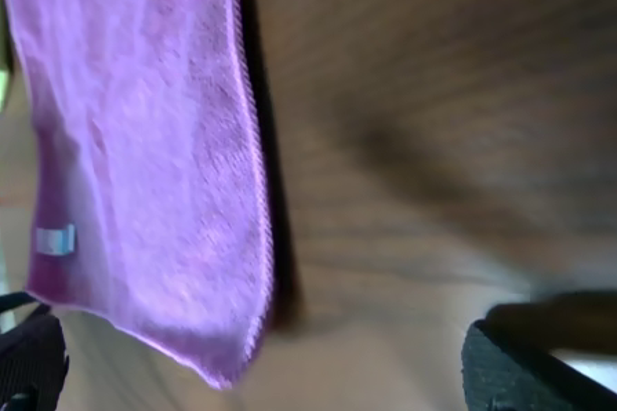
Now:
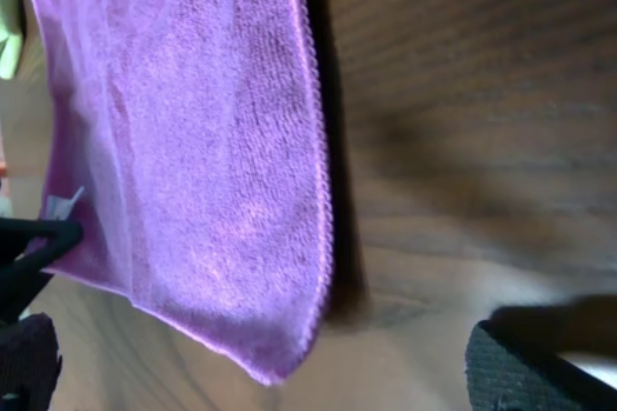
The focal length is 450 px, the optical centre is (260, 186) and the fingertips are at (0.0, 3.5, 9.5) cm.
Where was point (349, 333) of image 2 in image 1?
[292, 340]
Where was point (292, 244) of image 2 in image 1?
[243, 264]
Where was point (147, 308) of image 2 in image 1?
[127, 329]
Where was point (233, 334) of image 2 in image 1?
[198, 347]
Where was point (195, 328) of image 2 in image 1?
[167, 345]
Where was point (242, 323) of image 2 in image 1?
[207, 337]
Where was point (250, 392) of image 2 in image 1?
[218, 402]
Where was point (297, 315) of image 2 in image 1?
[248, 327]
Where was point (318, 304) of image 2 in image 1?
[261, 317]
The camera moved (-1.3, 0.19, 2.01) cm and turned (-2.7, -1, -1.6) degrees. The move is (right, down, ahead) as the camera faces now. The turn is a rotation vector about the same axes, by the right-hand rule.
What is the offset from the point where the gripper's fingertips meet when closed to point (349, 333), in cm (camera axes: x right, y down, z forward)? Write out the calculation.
Match in image 1: (292, 340)
Lens distortion: small
With the camera's turn undone = (292, 340) rotated by (2.7, 1, 1.6) degrees = (295, 318)
Shift in x = 295 − 349 = -54 px
Pixels from centre = 295 − 260 = 35 px
Depth = (focal length × move right − pixels from centre × move ahead) ÷ shift = (450 × (-1.3) − 35 × 2.01) ÷ (-54) = (-585 − 70.35) ÷ (-54) = -655.35 ÷ (-54) = 12.1 cm
Right of the camera = (x − centre x) × depth ÷ focal length = (349 − 260) × 12.1 ÷ 450 = 2.4 cm
Down from the camera = (y − centre y) × depth ÷ focal length = (333 − 186) × 12.1 ÷ 450 = 4.0 cm
From the fingertips = (right, down, depth) − fingertips = (2.4, 4.0, 12.1) − (0.0, 3.5, 9.5) = (2.4, 0.5, 2.6) cm
Between the fingers? no
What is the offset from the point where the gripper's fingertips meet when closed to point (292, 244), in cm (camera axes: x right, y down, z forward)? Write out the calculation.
Match in image 1: (243, 264)
Lens distortion: small
With the camera's turn undone = (243, 264) rotated by (2.7, 1, 1.6) degrees = (249, 242)
Shift in x = 249 − 292 = -43 px
Pixels from centre = 249 − 260 = -11 px
Depth = (focal length × move right − pixels from centre × move ahead) ÷ shift = (450 × (-1.3) − (-11) × 2.01) ÷ (-43) = (-585 − (-22.11)) ÷ (-43) = -562.89 ÷ (-43) = 13.1 cm
Right of the camera = (x − centre x) × depth ÷ focal length = (292 − 260) × 13.1 ÷ 450 = 0.9 cm
Down from the camera = (y − centre y) × depth ÷ focal length = (244 − 186) × 13.1 ÷ 450 = 1.7 cm
From the fingertips = (right, down, depth) − fingertips = (0.9, 1.7, 13.1) − (0.0, 3.5, 9.5) = (0.9, -1.8, 3.6) cm
Between the fingers? no
